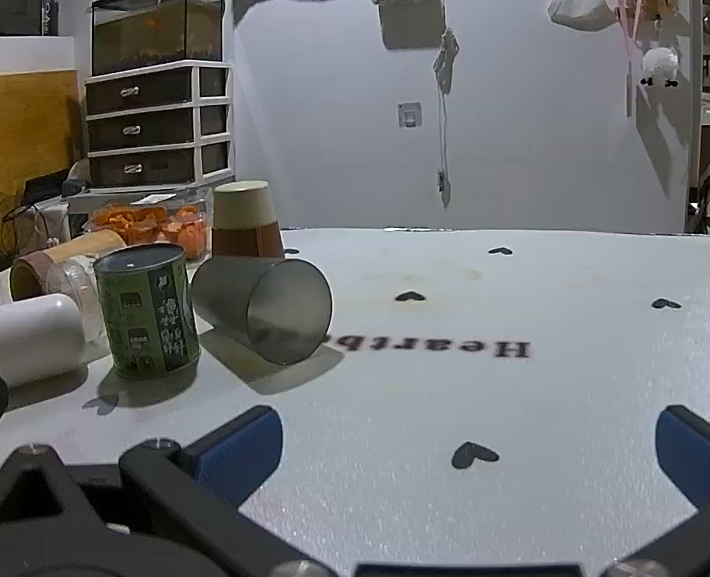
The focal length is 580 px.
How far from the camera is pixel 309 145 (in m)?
1.394

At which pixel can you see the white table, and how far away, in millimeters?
[540,303], 485 millimeters

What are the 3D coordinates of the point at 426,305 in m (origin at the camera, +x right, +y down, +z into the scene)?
(0.063, 0.015, 0.509)

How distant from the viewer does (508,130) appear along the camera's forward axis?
1.244 meters

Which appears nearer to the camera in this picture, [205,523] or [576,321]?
[205,523]

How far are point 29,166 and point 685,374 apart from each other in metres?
1.576

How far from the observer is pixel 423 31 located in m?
1.224

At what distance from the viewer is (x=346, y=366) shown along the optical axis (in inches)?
16.12

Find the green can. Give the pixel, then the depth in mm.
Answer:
(148, 312), 396 mm

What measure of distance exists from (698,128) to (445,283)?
0.943 meters

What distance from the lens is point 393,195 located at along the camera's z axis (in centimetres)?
137.1

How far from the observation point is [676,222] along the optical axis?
1186mm

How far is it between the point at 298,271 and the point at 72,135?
1453mm

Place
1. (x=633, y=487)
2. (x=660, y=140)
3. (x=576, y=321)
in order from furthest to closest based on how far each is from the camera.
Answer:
(x=660, y=140) > (x=576, y=321) > (x=633, y=487)

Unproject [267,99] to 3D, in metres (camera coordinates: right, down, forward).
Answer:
(-0.230, -0.465, 1.387)

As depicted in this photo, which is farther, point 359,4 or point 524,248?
point 359,4

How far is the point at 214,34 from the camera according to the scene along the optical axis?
1312mm

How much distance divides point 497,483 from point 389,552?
0.225ft

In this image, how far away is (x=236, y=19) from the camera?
1.342m
